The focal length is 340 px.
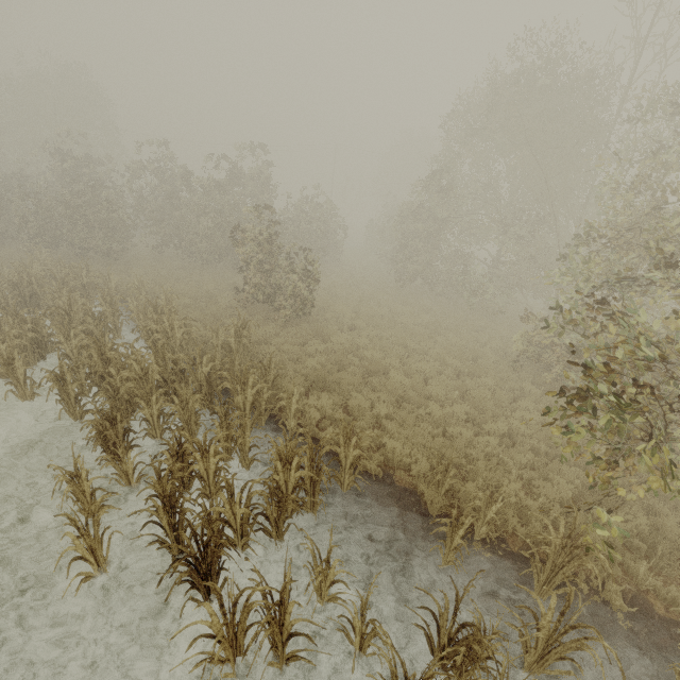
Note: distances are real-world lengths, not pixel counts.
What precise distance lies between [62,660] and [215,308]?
1092cm

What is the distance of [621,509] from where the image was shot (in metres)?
6.72

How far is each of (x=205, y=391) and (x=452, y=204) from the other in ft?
52.2

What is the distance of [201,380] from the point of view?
27.3ft

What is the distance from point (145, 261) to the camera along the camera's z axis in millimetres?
20656

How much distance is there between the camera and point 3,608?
473cm

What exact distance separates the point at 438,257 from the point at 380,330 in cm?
807

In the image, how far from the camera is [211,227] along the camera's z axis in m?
19.1

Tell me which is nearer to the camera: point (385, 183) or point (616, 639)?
point (616, 639)

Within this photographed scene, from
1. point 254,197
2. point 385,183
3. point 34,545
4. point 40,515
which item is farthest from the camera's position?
point 385,183

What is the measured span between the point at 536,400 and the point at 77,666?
36.3 ft

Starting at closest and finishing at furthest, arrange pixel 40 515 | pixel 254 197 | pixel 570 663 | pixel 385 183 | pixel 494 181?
pixel 570 663 → pixel 40 515 → pixel 494 181 → pixel 254 197 → pixel 385 183

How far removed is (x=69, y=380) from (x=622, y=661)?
34.8 feet

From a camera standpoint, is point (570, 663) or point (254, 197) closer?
point (570, 663)

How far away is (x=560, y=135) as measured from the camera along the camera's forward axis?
13719mm

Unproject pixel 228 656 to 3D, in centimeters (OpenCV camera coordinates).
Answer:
(-122, 347, 374)

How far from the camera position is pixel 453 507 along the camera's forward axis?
6570 mm

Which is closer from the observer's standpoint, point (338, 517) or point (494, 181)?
point (338, 517)

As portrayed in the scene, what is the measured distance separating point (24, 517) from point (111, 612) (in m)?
2.65

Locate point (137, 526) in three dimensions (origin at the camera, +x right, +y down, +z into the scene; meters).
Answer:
(-3.49, 3.22, 5.87)

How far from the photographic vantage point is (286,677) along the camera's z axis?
14.0 ft

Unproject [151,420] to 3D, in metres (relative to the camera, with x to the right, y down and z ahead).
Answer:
(-4.03, 1.72, 7.27)

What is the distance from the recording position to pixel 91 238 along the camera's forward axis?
1950 cm
